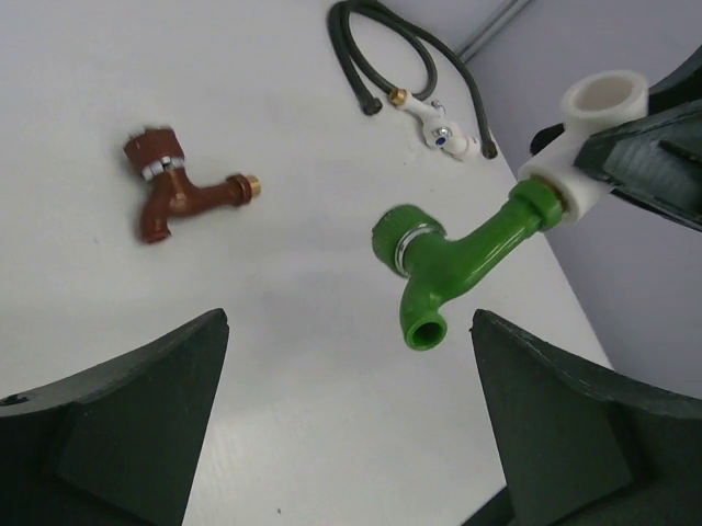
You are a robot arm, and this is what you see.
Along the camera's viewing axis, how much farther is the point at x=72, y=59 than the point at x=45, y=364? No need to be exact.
9 centimeters
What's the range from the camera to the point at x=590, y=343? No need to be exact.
68 centimeters
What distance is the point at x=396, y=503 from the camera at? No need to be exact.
34 centimeters
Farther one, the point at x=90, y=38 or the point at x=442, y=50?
the point at x=442, y=50
